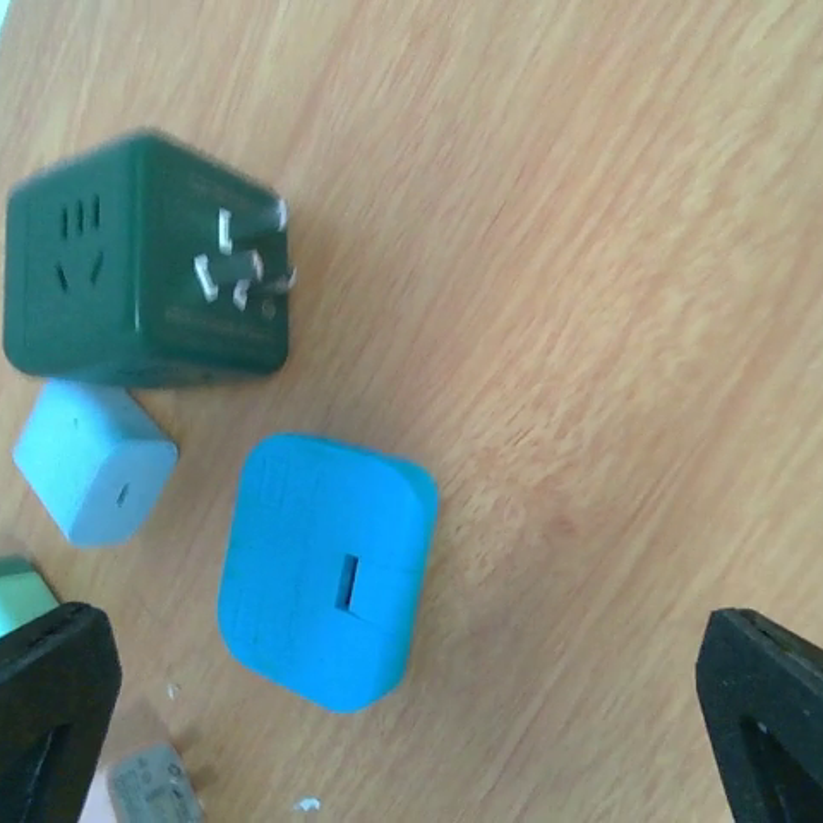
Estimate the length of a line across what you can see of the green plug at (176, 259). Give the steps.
True size ~ 7.5 cm
Opposite edges: (6, 259), (288, 259)
Size in the image = 288 - 6 = 282 px
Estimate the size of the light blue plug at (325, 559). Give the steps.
True size ~ 6.5 cm
Opposite edges: (299, 692), (349, 445)
Size in the image = sqrt((349 - 299)**2 + (692 - 445)**2) = 252 px
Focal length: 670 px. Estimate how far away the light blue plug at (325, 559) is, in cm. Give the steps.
Distance = focal length * true size / size in the image = 670 * 6.5 / 252 = 17.3 cm
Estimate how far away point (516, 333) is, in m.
0.166
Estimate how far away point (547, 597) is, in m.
0.158
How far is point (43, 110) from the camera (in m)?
0.278
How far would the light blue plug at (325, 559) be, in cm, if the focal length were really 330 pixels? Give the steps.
Distance = focal length * true size / size in the image = 330 * 6.5 / 252 = 8.5 cm
